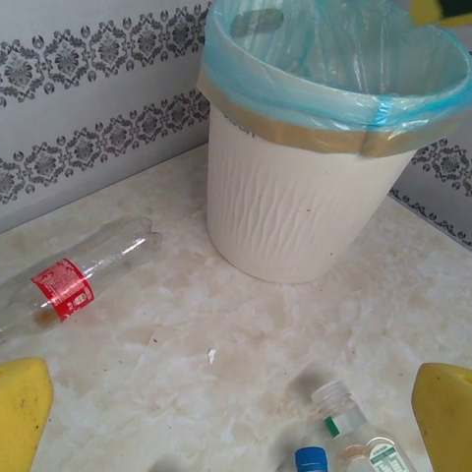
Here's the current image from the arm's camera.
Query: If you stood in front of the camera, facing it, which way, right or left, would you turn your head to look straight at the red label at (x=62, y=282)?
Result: Right.
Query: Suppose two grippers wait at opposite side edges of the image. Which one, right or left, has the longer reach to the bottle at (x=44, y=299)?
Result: Right.
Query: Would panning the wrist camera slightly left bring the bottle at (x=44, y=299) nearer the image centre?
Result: Yes.
